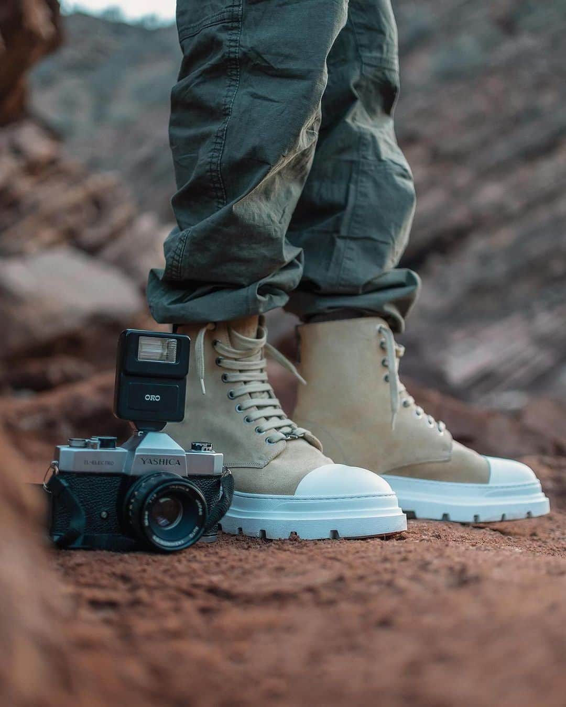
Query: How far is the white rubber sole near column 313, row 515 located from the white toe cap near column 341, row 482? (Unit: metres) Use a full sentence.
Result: The white rubber sole near column 313, row 515 and the white toe cap near column 341, row 482 sit about 0.038 m from each other.
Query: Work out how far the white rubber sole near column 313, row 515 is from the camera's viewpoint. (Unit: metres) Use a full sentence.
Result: The depth of the white rubber sole near column 313, row 515 is 0.932 m.
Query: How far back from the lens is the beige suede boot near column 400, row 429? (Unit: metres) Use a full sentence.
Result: The distance from the camera to the beige suede boot near column 400, row 429 is 1.110 m.
